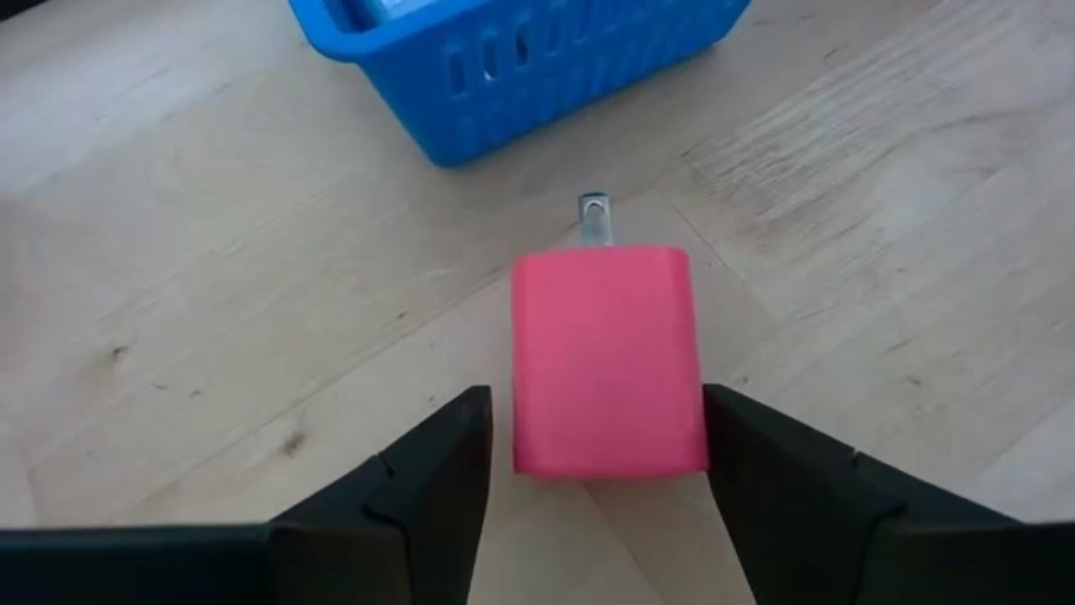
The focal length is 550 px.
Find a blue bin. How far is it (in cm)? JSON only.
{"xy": [479, 66], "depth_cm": 10.6}
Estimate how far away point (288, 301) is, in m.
0.127
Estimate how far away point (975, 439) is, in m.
0.112
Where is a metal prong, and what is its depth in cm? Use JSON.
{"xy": [595, 207], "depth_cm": 13.2}
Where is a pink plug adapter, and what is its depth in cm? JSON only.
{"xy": [610, 419], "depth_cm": 8.4}
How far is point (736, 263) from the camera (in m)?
0.127
